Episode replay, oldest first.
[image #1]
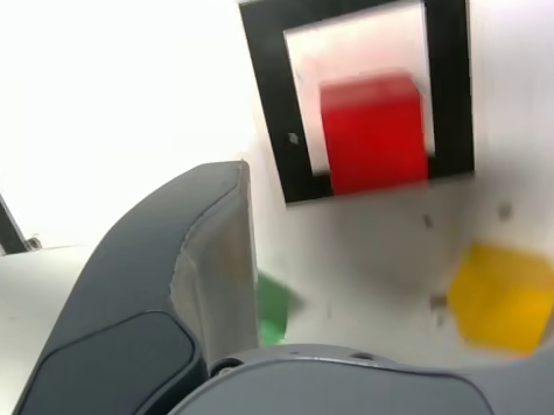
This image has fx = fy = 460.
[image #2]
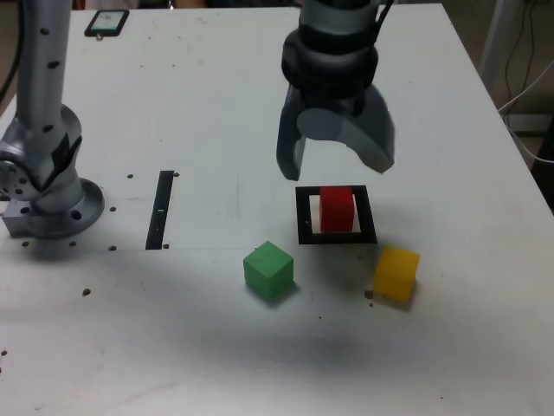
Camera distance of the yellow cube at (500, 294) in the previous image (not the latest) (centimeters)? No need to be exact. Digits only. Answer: 25
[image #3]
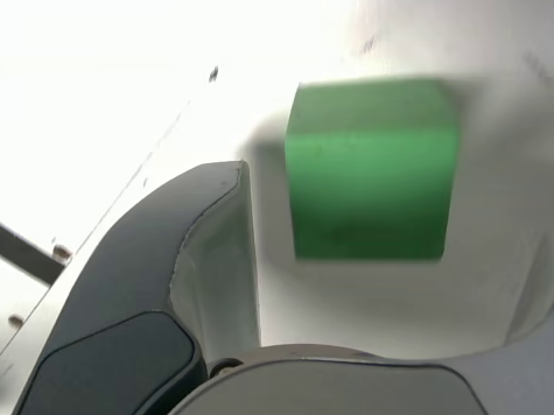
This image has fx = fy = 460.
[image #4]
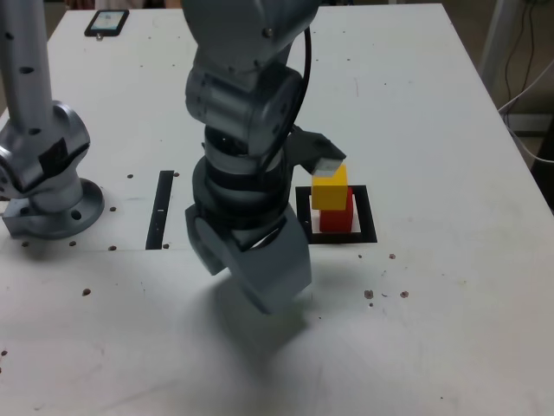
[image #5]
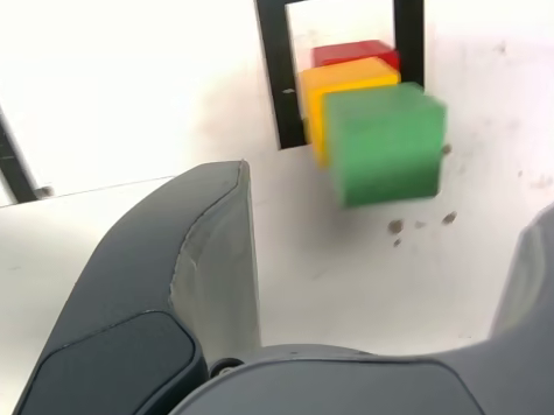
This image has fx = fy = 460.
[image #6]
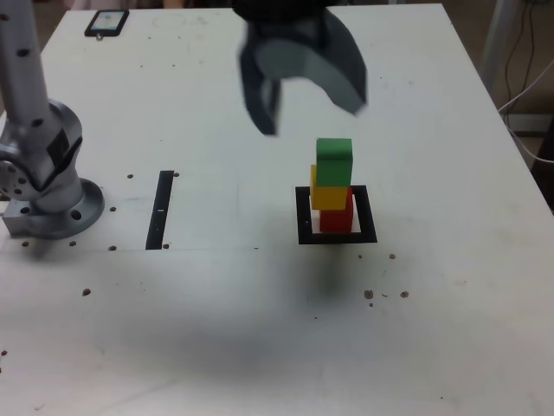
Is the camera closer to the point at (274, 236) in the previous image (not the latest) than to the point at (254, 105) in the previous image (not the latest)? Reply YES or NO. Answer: NO
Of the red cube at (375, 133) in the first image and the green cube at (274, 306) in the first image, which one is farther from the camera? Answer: green cube
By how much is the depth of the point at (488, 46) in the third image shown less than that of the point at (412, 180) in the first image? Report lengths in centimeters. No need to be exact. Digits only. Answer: 6
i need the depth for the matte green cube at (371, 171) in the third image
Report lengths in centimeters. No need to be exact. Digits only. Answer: 11
